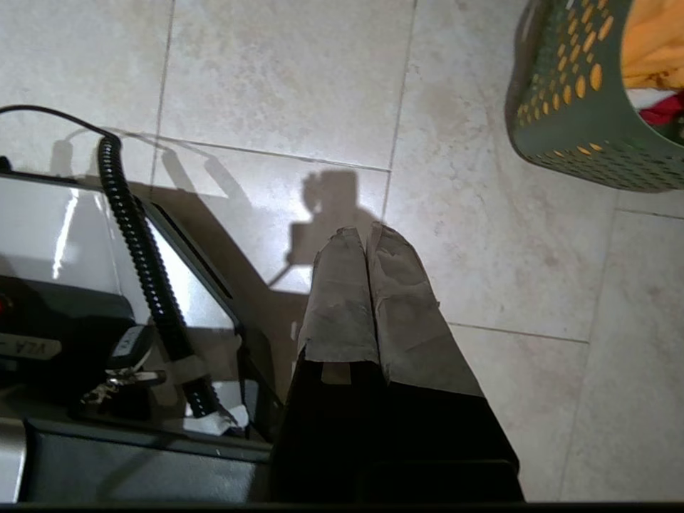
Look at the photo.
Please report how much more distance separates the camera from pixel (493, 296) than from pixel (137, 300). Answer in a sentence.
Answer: From the viewpoint, pixel (493, 296) is farther than pixel (137, 300) by approximately 28.0 centimetres.
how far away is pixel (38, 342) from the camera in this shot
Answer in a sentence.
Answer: The camera sees pixel (38, 342) at a depth of 41.4 centimetres.
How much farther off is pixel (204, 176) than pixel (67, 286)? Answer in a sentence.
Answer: Pixel (204, 176) is more remote from the camera than pixel (67, 286) by 24.3 centimetres.
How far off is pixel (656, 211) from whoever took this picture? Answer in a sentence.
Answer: The camera is separated from pixel (656, 211) by 68.6 centimetres.
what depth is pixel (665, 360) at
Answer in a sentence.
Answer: In camera coordinates, pixel (665, 360) has a depth of 70.4 centimetres.
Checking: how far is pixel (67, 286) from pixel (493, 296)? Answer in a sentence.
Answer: Pixel (67, 286) and pixel (493, 296) sit about 54.7 centimetres from each other.
